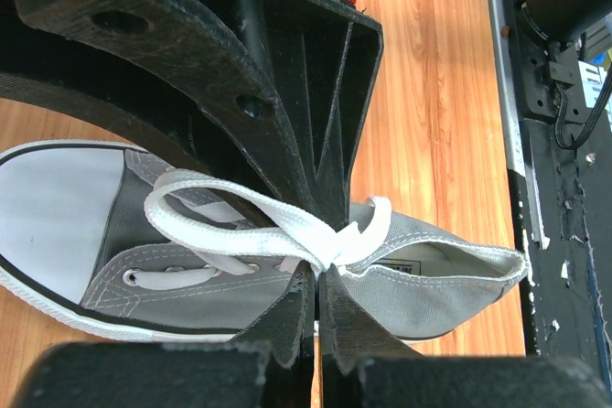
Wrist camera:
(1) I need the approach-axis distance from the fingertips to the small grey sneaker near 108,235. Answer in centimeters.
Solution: Approx. 1.9 cm.
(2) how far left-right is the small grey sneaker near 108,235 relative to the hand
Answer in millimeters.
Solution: 88 mm left.
